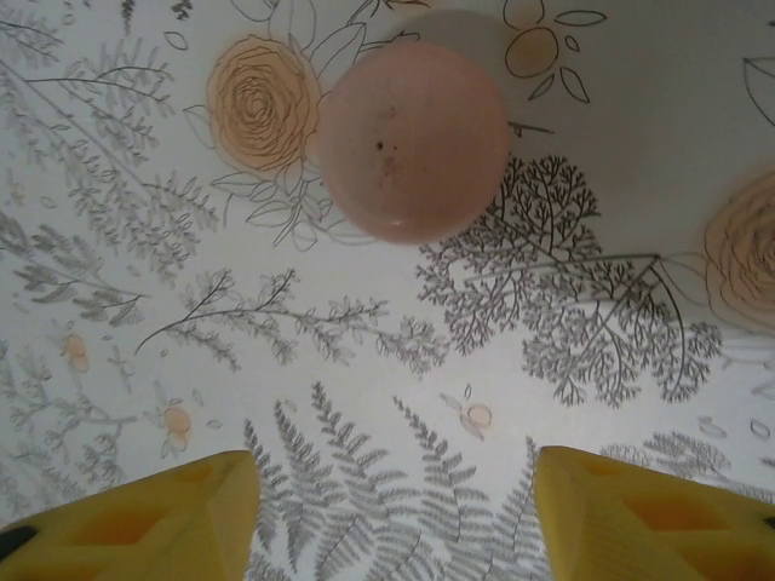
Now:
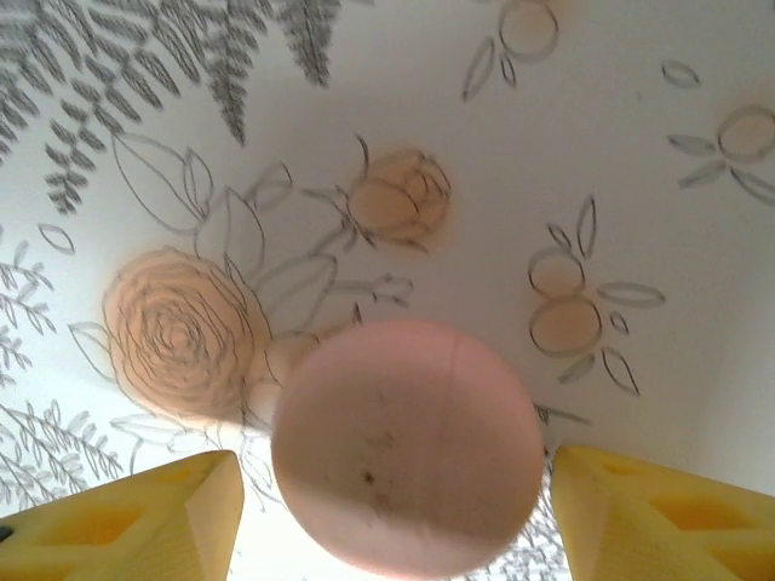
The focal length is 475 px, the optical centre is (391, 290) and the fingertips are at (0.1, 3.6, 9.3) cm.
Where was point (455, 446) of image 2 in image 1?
[436, 110]
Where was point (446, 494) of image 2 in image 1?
[430, 149]
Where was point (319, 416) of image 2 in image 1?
[348, 109]
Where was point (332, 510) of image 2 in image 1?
[357, 178]
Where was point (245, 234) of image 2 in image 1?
[302, 14]
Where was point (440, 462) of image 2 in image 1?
[426, 125]
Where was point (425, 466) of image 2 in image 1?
[416, 129]
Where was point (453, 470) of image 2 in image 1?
[435, 129]
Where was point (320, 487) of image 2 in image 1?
[349, 161]
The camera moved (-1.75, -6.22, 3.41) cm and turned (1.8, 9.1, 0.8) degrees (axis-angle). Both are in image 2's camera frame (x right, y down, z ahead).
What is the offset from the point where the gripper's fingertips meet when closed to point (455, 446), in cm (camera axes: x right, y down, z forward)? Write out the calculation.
Same point in image 1: (436, 110)
Lens distortion: small
Without the rotation = (436, 110) rotated by (-1.8, -9.1, -0.8) degrees = (358, 127)
Disparity in y = 127 - 446 = -319 px
Pixels from centre = 127 - 290 = -163 px
Depth = (focal length · move down - pixels from centre · move ahead) / disparity = (475 · (-6.22) - (-163) · 3.41) / (-319) = (-2954.5 - (-555.83)) / (-319) = -2398.67 / (-319) = 7.5 cm
Right of the camera = (x - centre x) · depth / focal length = (455 - 391) · 7.5 / 475 = 1.0 cm
Down from the camera = (y - centre y) · depth / focal length = (446 - 290) · 7.5 / 475 = 2.5 cm
From the fingertips = (right, down, depth) - fingertips = (1.0, 2.5, 7.5) - (0.1, 3.6, 9.3) = (0.9, -1.1, -1.8) cm
Between the fingers? maybe
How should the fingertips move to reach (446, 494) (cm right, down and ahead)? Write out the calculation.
Same point in image 1: (430, 149)
Lens distortion: small
Without the rotation = (430, 149) rotated by (-1.8, -9.1, -0.8) degrees = (353, 165)
Disparity in y = 165 - 494 = -329 px
Pixels from centre = 165 - 290 = -125 px
Depth = (focal length · move down - pixels from centre · move ahead) / disparity = (475 · (-6.22) - (-125) · 3.41) / (-329) = (-2954.5 - (-426.25)) / (-329) = -2528.25 / (-329) = 7.7 cm
Right of the camera = (x - centre x) · depth / focal length = (446 - 391) · 7.7 / 475 = 0.9 cm
Down from the camera = (y - centre y) · depth / focal length = (494 - 290) · 7.7 / 475 = 3.3 cm
From the fingertips = (right, down, depth) - fingertips = (0.9, 3.3, 7.7) - (0.1, 3.6, 9.3) = (0.8, -0.3, -1.6) cm
Between the fingers? yes
